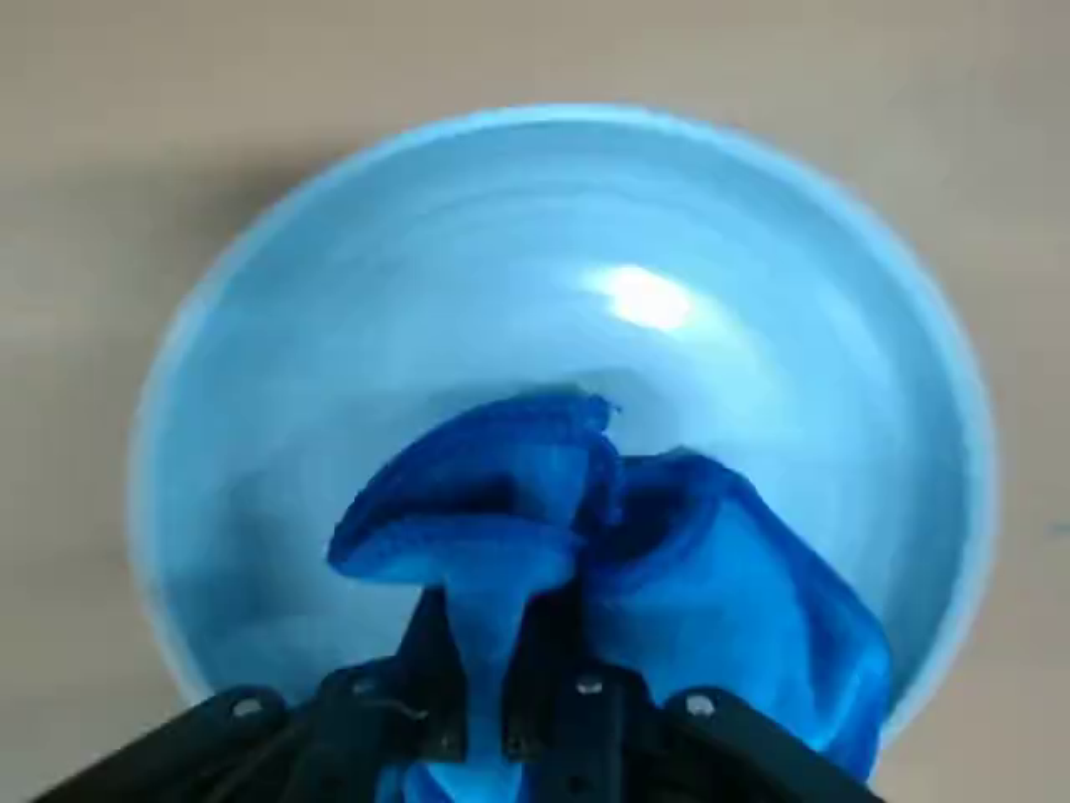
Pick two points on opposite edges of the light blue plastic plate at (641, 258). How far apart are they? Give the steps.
Physical size ≈ 18.5 cm
Opposite edges: (146, 389), (991, 434)
Size in pixels = √((991 - 146)² + (434 - 389)²) = 846 px
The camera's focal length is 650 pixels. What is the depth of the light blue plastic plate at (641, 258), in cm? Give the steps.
Distance = focal length · physical size / size in pixels = 650 · 18.5 / 846 = 14.2 cm
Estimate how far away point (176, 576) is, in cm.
15.6
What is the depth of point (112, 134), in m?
0.148
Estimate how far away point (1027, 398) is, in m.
0.168
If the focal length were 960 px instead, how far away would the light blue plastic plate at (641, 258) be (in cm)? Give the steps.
Distance = focal length · physical size / size in pixels = 960 · 18.5 / 846 = 21.0 cm
